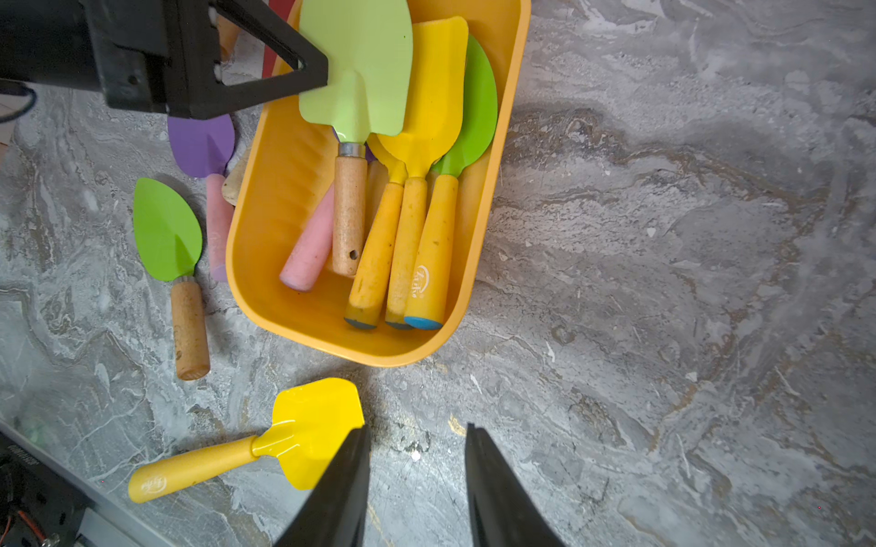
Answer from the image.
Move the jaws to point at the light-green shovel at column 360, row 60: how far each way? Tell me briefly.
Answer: The move is 4.1 centimeters left and 11.3 centimeters up.
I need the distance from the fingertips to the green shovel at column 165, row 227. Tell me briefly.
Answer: 33.9 centimeters in a straight line.
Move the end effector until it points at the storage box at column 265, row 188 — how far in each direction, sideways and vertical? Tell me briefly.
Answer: Translate 11.1 centimeters left and 3.9 centimeters up.
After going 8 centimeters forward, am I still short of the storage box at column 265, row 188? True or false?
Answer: True
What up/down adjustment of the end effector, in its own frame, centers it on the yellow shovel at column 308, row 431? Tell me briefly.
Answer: The gripper should go 12.7 centimeters down.
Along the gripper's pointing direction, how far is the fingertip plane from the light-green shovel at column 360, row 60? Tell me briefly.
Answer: It's 17.2 centimeters.
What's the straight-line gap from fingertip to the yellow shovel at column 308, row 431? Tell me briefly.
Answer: About 18.5 centimeters from the yellow shovel at column 308, row 431.
